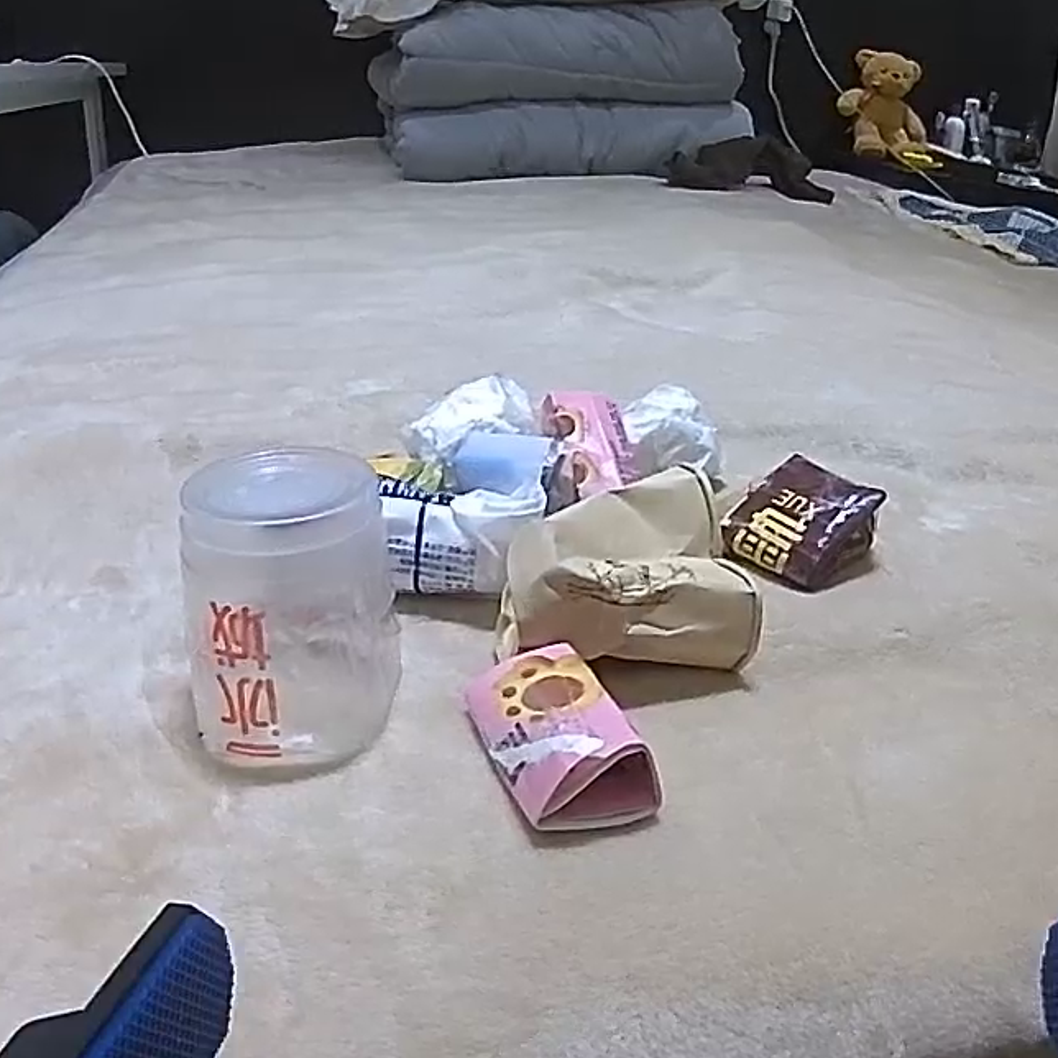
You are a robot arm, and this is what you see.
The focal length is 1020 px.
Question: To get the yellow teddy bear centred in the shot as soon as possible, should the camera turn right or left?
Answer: Right.

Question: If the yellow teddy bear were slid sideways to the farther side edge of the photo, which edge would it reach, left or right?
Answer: Left.

